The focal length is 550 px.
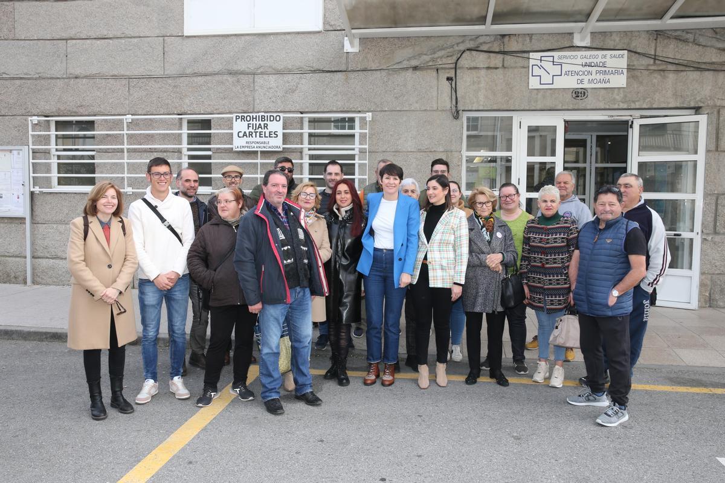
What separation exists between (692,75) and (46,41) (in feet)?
33.0

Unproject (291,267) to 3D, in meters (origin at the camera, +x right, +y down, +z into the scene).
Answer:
(-0.55, 0.20, 4.27)

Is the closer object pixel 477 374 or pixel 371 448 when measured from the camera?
pixel 371 448

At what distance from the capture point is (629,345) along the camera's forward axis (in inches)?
165

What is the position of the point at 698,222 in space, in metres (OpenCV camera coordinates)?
(4.83, -0.27, 7.90)

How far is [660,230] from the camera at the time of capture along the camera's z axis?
456cm

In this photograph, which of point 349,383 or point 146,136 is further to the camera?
point 146,136

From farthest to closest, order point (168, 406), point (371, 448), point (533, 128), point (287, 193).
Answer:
point (533, 128), point (287, 193), point (168, 406), point (371, 448)

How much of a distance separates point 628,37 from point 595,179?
13.4 feet

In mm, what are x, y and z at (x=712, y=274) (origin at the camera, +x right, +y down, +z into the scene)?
(5059, 476, 7941)

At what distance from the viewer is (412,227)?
15.7 feet

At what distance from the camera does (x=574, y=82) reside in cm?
798

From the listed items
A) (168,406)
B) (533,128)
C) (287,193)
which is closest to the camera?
(168,406)

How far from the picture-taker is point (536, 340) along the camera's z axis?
6.31 metres

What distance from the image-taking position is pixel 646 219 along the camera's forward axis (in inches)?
182

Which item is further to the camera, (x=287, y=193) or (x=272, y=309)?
(x=287, y=193)

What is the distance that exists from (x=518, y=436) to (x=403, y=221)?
192 centimetres

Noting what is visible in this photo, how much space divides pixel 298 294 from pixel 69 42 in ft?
24.2

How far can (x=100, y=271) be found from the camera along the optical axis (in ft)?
13.5

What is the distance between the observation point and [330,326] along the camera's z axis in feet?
16.4

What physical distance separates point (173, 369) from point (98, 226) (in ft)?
4.55

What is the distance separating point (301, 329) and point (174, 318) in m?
1.11

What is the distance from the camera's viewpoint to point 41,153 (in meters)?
9.27
